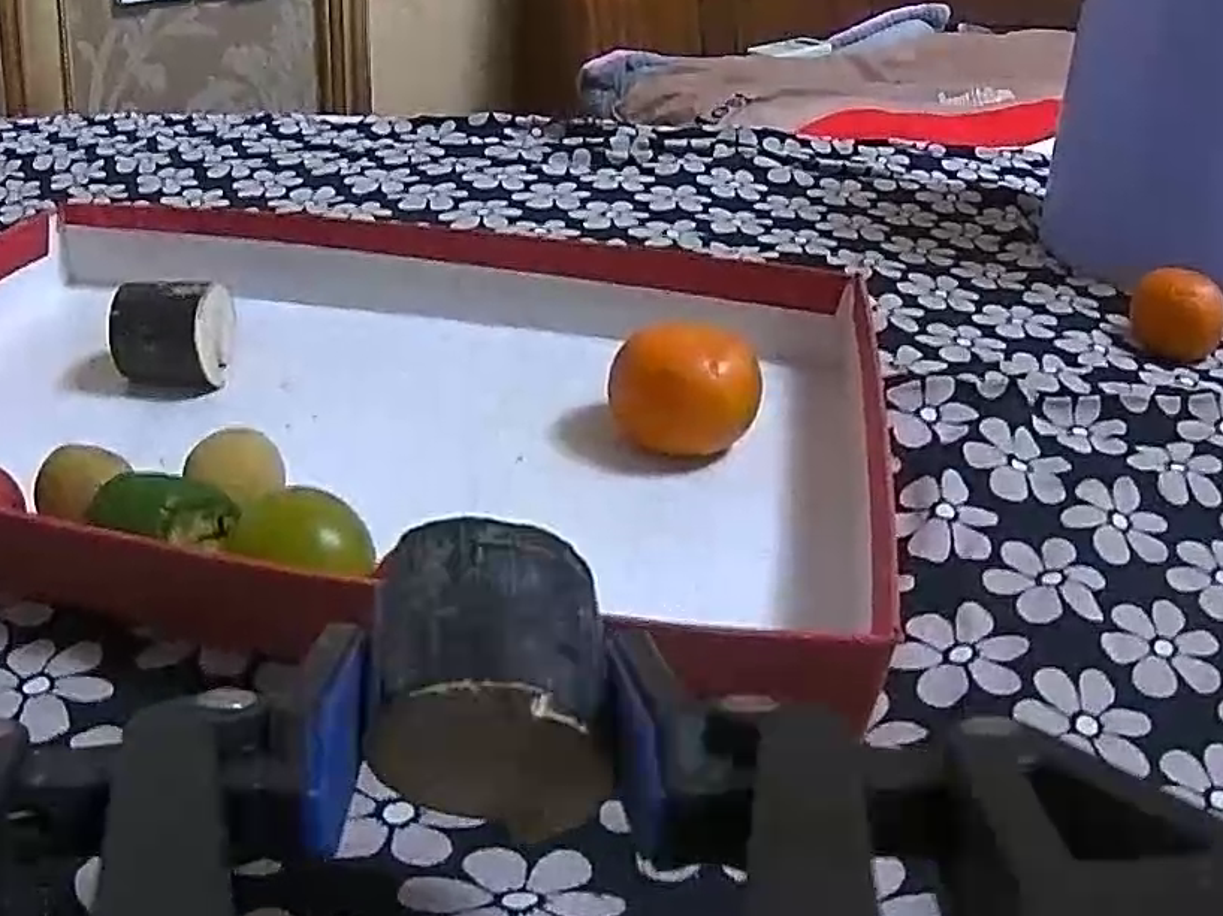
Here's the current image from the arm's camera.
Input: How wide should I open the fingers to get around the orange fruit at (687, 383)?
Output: 4.5 cm wide.
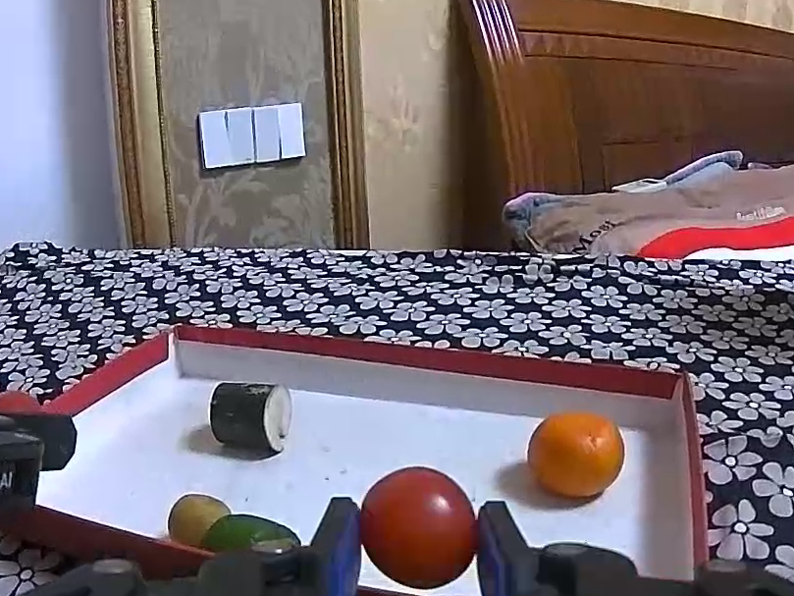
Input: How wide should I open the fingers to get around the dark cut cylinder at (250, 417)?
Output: 4.2 cm wide.
